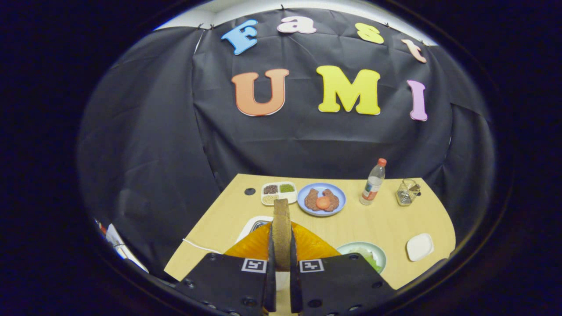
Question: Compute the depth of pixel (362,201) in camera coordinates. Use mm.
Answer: about 524 millimetres

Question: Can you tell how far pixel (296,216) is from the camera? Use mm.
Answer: about 501 millimetres

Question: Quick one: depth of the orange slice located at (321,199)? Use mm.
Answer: about 541 millimetres

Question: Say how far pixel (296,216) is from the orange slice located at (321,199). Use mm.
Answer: about 128 millimetres

